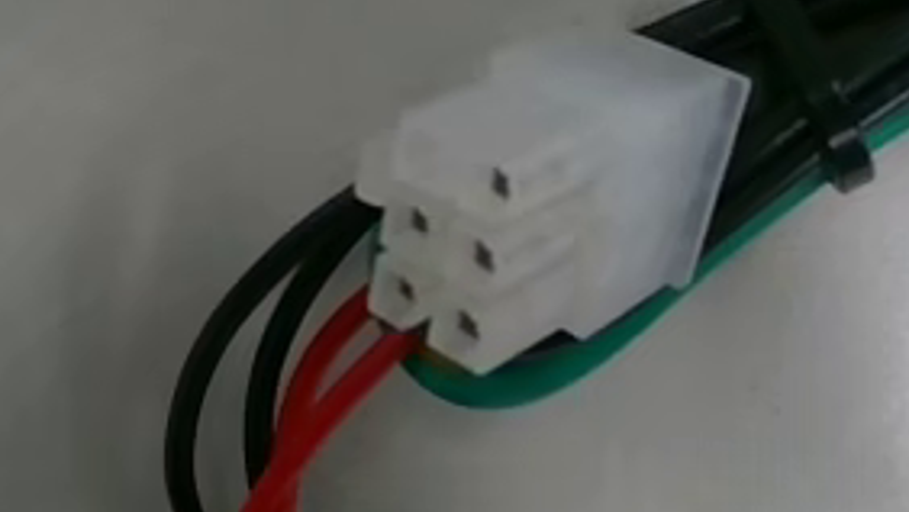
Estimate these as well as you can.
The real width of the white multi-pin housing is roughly 0.7 inches.
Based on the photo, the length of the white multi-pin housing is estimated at 1.0 inches.
